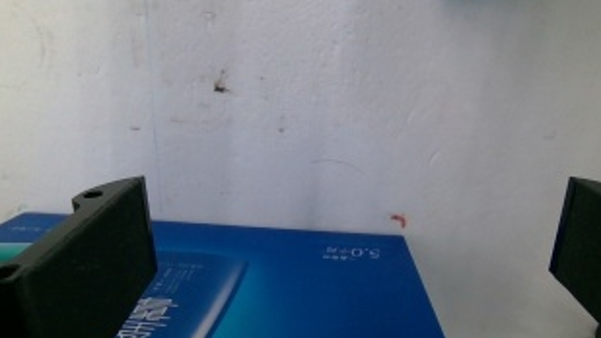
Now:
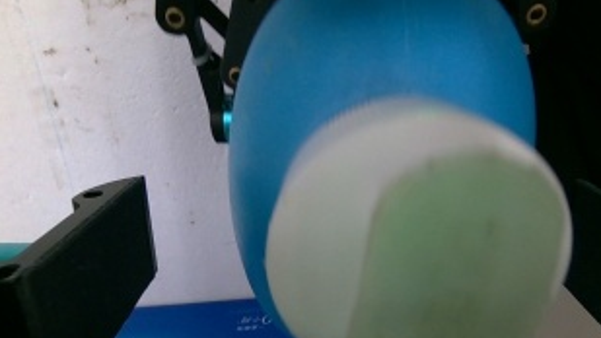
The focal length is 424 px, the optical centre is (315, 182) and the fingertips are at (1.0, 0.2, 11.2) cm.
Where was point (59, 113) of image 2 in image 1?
out of view
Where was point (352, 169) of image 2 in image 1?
out of view
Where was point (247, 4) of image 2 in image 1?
out of view
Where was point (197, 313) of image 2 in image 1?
[275, 237]
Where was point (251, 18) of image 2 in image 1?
out of view
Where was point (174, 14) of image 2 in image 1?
out of view
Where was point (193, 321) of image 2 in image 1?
[272, 244]
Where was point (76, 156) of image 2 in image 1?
[163, 28]
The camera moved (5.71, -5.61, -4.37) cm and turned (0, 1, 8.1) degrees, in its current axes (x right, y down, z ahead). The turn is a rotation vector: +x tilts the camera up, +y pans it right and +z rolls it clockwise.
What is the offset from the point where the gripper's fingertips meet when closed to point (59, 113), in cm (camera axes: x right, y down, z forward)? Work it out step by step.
In image 1: out of view, so can't triangulate
Depth ≈ 27.0 cm
Right of the camera ≈ -16.5 cm
Down from the camera ≈ -4.5 cm
Offset = (right, down, depth) − fingertips = (-16.5, -4.5, 27.0) − (1.0, 0.2, 11.2) = (-17.5, -4.7, 15.8) cm
Between the fingers? no
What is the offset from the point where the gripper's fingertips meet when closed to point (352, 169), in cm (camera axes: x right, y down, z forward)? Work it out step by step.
In image 1: out of view, so can't triangulate
Depth ≈ 7.9 cm
Right of the camera = (x − centre x) × depth ÷ focal length = (352 − 315) × 7.9 ÷ 424 = 0.7 cm
Down from the camera = (y − centre y) × depth ÷ focal length = (169 − 182) × 7.9 ÷ 424 = -0.2 cm
Offset = (right, down, depth) − fingertips = (0.7, -0.2, 7.9) − (1.0, 0.2, 11.2) = (-0.3, -0.4, -3.3) cm
Between the fingers? maybe
